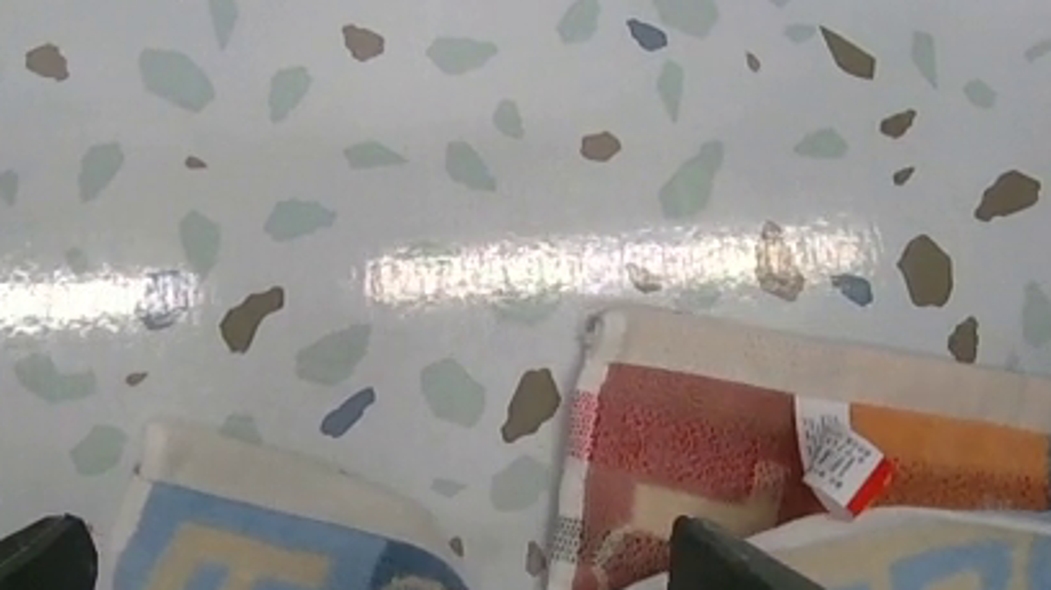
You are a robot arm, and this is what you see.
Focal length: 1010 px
Measured from the camera, the small white tag near <846, 470> is 24.5 cm away.
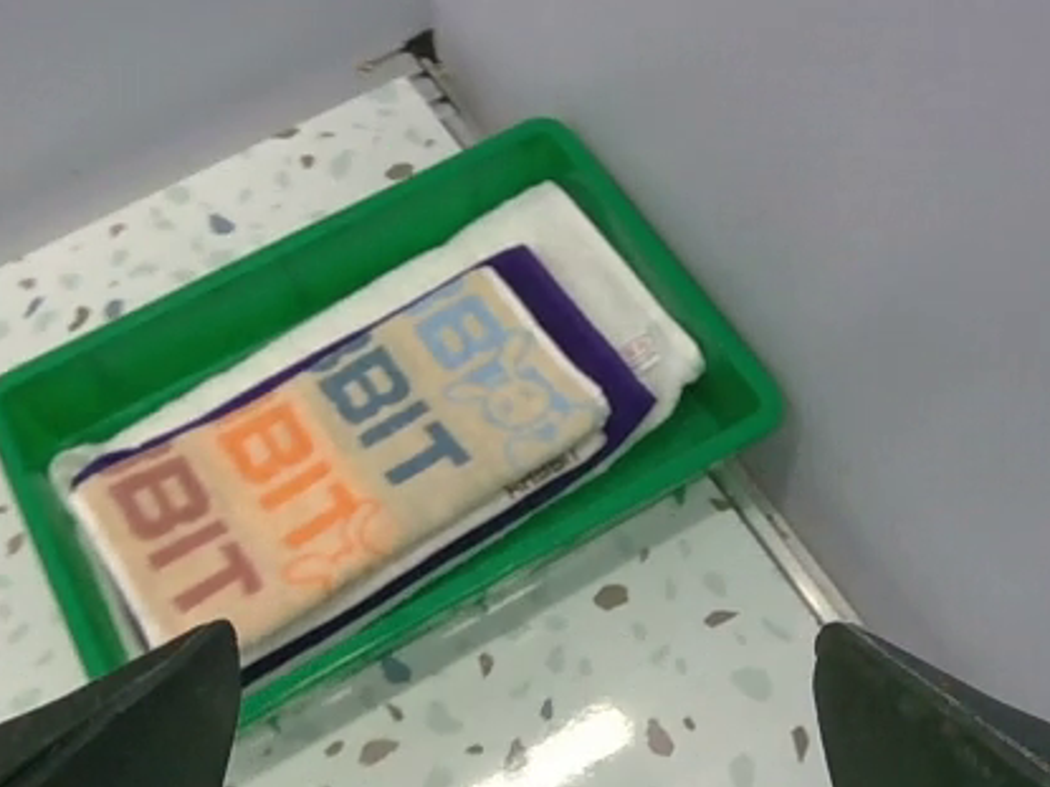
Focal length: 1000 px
Measured from the camera, the green tray is 56.3 cm away.
